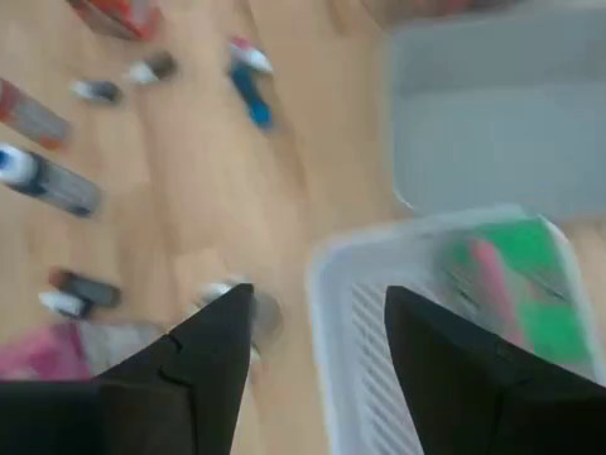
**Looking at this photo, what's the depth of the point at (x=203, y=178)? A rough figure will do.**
around 375 millimeters

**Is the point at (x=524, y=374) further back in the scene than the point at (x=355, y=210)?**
nope

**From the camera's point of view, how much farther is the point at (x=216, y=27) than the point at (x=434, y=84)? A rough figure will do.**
around 68 millimeters

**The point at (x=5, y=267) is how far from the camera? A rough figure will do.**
around 385 millimeters

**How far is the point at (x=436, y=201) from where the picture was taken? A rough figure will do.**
around 338 millimeters

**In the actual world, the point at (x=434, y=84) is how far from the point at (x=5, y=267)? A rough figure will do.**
around 430 millimeters

